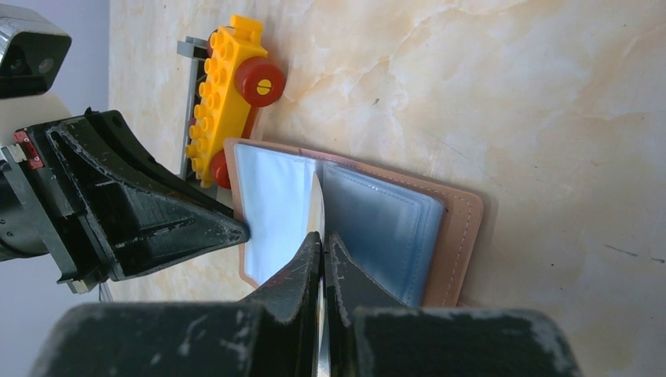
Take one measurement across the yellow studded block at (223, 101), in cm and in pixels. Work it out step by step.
Physical size: about 3.3 cm
Edge pixels: (200, 95), (250, 109)
Size in pixels = sqrt((250 - 200)^2 + (109 - 95)^2) = 52 px
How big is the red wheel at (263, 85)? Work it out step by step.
Physical size: about 2.8 cm
Edge pixels: (241, 63), (277, 99)
Size in pixels = sqrt((277 - 241)^2 + (99 - 63)^2) = 51 px
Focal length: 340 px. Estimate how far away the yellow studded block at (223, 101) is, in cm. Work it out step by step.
Distance = focal length * physical size / size in pixels = 340 * 3.3 / 52 = 21.6 cm
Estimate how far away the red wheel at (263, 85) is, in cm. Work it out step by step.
Distance = focal length * physical size / size in pixels = 340 * 2.8 / 51 = 18.7 cm
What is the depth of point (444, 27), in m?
0.128
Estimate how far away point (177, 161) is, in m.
0.349
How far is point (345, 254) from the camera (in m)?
0.112
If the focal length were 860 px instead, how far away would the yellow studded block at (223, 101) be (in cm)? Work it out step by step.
Distance = focal length * physical size / size in pixels = 860 * 3.3 / 52 = 54.6 cm
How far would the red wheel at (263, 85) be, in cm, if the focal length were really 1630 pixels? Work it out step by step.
Distance = focal length * physical size / size in pixels = 1630 * 2.8 / 51 = 89.5 cm
